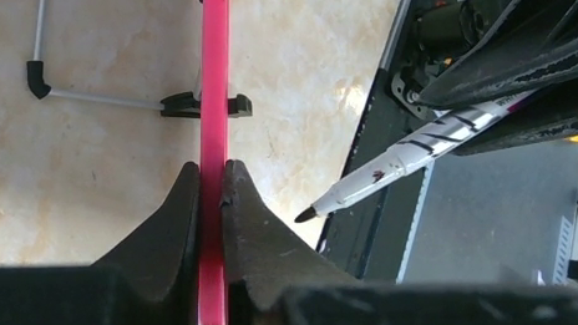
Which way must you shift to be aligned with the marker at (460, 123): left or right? My answer: right.
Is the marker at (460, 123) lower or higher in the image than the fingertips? The marker at (460, 123) is higher in the image.
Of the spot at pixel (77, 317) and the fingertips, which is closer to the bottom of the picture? The spot at pixel (77, 317) is nearer the bottom of the picture than the fingertips.
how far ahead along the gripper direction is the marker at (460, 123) Approximately 18 mm.
